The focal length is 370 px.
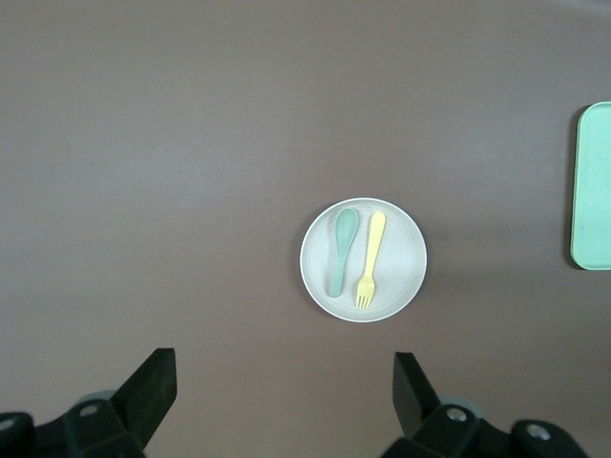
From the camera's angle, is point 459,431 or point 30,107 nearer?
point 459,431

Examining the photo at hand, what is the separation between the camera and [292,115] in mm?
585

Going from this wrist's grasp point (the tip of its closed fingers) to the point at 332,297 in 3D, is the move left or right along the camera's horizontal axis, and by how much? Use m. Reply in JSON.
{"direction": "right", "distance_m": 0.050}

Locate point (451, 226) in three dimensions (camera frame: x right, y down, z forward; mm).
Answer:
(232, -11, 601)

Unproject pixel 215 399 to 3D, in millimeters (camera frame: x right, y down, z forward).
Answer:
(-159, 283, 627)

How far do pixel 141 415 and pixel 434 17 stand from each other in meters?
0.649

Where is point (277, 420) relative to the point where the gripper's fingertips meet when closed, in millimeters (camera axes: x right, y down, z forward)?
(-43, 258, 466)

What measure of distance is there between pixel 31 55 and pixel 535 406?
1.004 metres

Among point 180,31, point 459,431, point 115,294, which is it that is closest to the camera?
point 459,431

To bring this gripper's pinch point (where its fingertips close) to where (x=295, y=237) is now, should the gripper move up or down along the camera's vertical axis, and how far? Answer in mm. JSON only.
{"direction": "up", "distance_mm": 56}

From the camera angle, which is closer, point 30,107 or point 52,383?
point 30,107

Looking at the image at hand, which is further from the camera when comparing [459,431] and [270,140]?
[270,140]

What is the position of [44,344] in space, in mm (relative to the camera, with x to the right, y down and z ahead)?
(-446, 189, 619)

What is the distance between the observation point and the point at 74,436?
0.306 ft

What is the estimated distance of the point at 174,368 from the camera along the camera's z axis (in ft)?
0.492

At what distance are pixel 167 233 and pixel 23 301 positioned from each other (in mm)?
271

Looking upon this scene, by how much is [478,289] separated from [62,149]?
0.715m

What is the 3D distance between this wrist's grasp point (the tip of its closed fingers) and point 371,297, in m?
0.459

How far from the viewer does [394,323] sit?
616mm

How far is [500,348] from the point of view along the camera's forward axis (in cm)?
61.8

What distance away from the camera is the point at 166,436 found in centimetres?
63.4

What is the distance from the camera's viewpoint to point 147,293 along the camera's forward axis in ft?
2.004

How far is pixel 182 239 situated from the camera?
0.603m

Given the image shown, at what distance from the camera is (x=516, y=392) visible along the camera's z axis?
0.625m

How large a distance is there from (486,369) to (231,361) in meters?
0.431

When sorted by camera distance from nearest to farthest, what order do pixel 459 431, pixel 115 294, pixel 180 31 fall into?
pixel 459 431, pixel 180 31, pixel 115 294

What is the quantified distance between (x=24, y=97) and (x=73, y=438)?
0.680 meters
